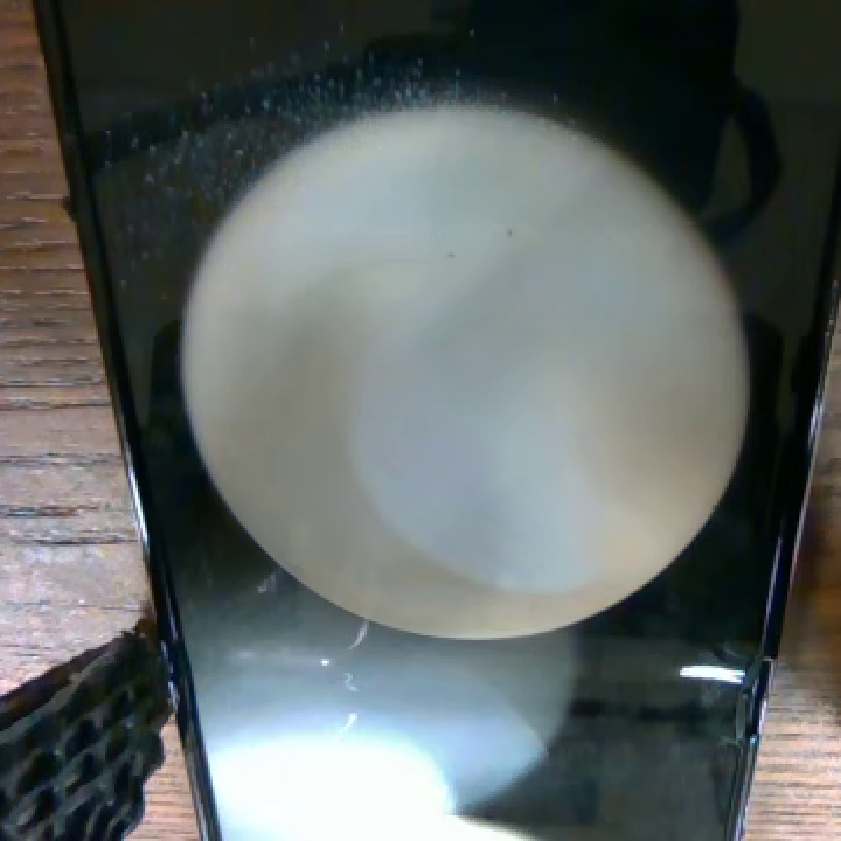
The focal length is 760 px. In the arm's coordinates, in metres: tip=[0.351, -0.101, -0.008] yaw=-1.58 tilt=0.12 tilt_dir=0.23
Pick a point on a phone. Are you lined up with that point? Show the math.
Phone: pixel (568, 732)
Going straight down, the gripper lands at: (524, 684)
Offset right in the picture ≈ 0.005 m
Offset up in the picture ≈ -0.008 m
Picture right, in the arm's axes = (cos(yaw), sin(yaw)) = (cos(-1.58), sin(-1.58)) = (-0.009, -1.000)
Picture up, in the arm's axes = (-sin(yaw), cos(yaw)) = (1.000, -0.009)
Move = offset right · picture right + offset up · picture up = 0.005 · (-0.009, -1.000) + (-0.008) · (1.000, -0.009) = (-0.008, -0.005) m
Goal = tip + move = (0.351, -0.101) + (-0.008, -0.005) = (0.343, -0.106) m
Length of the move = √((-0.008)² + (-0.005)²) = 0.009 m
Lined up (within 0.02 m)? 0.009 < 0.02, so yes
